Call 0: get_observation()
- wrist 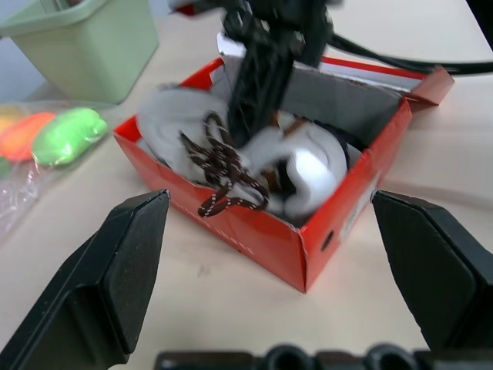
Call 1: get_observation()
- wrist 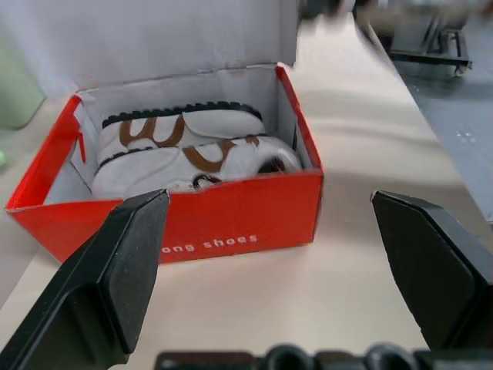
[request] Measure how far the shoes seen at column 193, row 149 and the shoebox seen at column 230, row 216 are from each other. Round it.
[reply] Approximately 7 cm.
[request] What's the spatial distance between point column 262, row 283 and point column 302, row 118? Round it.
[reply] Approximately 13 cm.
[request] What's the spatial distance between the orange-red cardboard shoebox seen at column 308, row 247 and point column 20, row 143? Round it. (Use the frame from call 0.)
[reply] Approximately 41 cm.
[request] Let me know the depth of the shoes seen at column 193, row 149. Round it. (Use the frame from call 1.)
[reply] Approximately 25 cm.
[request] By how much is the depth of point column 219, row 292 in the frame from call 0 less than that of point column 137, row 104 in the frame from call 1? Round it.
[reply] 7 cm.
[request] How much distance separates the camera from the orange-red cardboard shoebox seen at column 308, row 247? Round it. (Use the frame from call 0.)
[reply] Approximately 17 cm.
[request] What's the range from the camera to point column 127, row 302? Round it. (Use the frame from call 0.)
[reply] Approximately 7 cm.
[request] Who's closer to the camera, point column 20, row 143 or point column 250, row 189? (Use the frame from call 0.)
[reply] Point column 250, row 189.
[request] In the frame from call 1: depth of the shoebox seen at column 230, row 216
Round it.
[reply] Approximately 21 cm.
